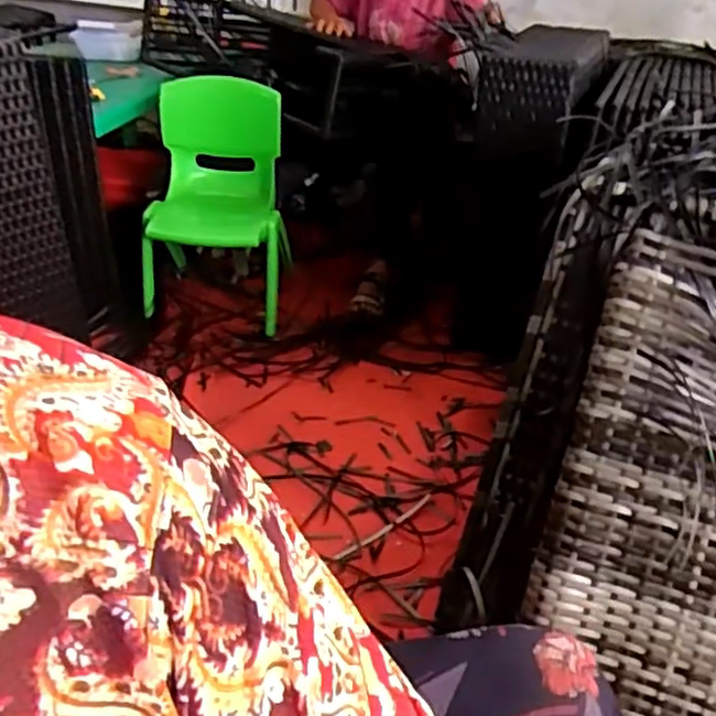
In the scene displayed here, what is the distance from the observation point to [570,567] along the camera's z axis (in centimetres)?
88.8

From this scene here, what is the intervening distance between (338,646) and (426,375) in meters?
1.413

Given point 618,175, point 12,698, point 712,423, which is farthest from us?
point 618,175

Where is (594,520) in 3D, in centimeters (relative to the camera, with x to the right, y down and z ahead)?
(29.3, 20.1, 88.8)

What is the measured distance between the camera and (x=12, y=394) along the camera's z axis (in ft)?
0.566

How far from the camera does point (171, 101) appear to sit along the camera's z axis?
165.4cm

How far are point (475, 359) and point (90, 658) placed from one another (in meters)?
1.551

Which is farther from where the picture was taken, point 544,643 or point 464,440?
point 464,440

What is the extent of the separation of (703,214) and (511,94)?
59.5 centimetres

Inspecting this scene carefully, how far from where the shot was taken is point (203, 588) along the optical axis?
18.4cm

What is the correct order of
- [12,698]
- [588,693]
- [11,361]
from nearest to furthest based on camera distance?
[12,698]
[11,361]
[588,693]

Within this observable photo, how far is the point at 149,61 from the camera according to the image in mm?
1908

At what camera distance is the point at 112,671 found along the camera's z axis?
0.166m

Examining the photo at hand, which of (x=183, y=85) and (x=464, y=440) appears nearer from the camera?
(x=464, y=440)

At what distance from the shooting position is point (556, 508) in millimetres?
905

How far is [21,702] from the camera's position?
0.515 ft

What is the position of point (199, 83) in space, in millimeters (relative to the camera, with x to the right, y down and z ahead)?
(-363, -631, 1646)

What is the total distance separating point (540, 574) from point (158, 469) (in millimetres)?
809

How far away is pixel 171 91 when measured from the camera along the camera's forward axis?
1656 mm

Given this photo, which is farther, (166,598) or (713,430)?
(713,430)

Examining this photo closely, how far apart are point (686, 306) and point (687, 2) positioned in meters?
1.577

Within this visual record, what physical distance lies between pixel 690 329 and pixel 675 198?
0.617 ft

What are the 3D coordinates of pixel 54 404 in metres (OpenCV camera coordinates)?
(-0.075, 0.012, 0.176)
